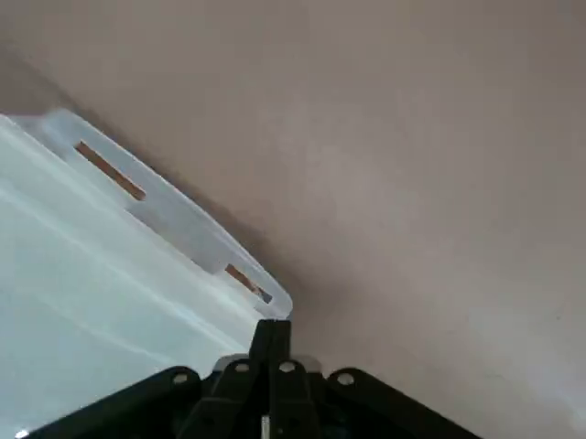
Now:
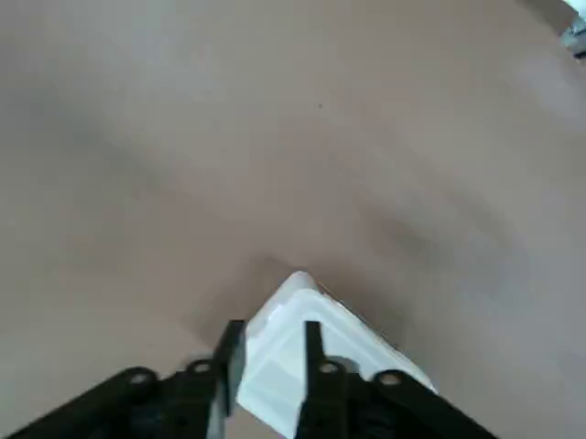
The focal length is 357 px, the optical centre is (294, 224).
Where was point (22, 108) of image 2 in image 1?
out of view
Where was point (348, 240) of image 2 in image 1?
[163, 74]
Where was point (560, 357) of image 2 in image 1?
[464, 289]
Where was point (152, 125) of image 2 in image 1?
out of view
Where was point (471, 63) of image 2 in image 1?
out of view
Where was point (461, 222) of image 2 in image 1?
[366, 73]
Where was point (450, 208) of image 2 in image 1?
[350, 44]
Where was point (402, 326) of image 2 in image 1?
[257, 238]
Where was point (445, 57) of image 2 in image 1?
out of view
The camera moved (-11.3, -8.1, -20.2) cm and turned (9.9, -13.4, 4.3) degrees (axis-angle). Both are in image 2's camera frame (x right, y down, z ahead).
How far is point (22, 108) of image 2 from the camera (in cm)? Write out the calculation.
In image 1: out of view, so can't triangulate
Estimated depth ≈ 44.3 cm
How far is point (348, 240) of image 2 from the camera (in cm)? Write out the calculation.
In image 1: (163, 74)
Lens distortion: small
Without the rotation = (163, 74) rotated by (-9.9, 13.4, -4.3) degrees = (249, 155)
Disparity in x = 249 - 348 = -99 px
Pixels from centre = 249 - 294 = -45 px
Depth = (focal length × move right - pixels from centre × move ahead) / disparity = (357 × (-11.3) - (-45) × (-20.2)) / (-99) = (-4034.1 - 909) / (-99) = -4943.1 / (-99) = 49.9 cm
